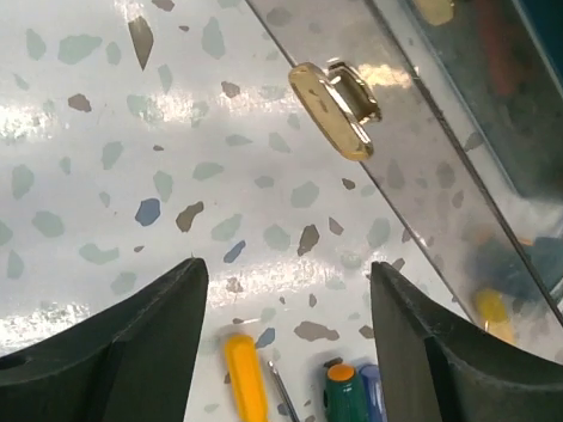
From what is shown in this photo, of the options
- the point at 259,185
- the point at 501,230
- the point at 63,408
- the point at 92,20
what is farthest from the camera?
the point at 501,230

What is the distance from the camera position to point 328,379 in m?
0.286

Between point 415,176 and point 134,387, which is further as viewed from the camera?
point 415,176

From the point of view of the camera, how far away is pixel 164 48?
251 millimetres

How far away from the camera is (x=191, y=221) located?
10.49 inches

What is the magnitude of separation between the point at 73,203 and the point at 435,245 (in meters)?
0.228

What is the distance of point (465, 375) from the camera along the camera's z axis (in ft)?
0.206

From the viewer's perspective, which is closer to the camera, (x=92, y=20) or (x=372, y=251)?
(x=92, y=20)

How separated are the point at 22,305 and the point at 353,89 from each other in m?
0.201

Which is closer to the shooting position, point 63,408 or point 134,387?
point 63,408

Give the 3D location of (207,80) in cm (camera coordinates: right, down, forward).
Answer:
(-4.1, -7.3, 26.0)

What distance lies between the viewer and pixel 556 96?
24.3 cm

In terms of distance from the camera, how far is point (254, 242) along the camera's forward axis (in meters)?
0.279

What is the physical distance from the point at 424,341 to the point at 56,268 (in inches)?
8.55

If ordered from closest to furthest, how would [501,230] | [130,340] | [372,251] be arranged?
[130,340] → [372,251] → [501,230]

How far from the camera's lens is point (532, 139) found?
0.923 feet

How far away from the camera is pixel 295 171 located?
0.925 feet

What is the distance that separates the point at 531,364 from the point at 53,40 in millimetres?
249

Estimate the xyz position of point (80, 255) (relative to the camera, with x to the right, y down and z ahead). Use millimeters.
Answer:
(-105, 23, 251)

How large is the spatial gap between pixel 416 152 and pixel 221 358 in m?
0.179

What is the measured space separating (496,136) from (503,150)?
1.1 centimetres

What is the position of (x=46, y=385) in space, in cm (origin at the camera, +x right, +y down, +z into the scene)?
(-2.9, 2.1, 6.0)

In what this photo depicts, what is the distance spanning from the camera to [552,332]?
0.365 meters
